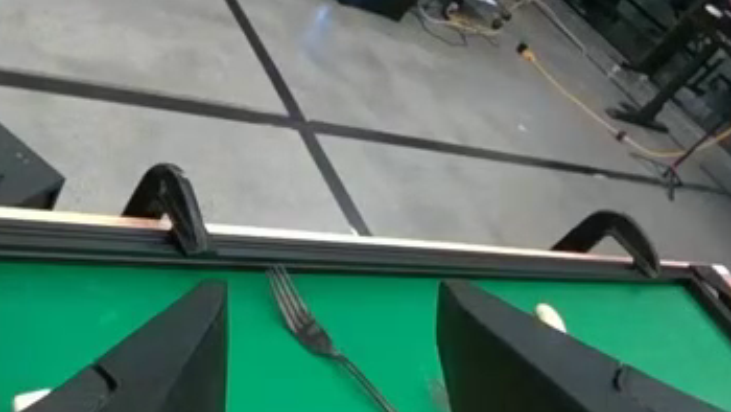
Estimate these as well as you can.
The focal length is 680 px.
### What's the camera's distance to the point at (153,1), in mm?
Approx. 2324 millimetres.

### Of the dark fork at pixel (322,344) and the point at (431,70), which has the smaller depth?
The dark fork at pixel (322,344).

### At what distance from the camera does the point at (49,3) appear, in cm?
Approx. 196.3 centimetres.

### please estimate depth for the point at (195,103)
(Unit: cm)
Approx. 201.0 centimetres.

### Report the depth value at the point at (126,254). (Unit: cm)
Approx. 40.3 centimetres.

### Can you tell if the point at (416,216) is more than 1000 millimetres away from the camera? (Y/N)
Y.

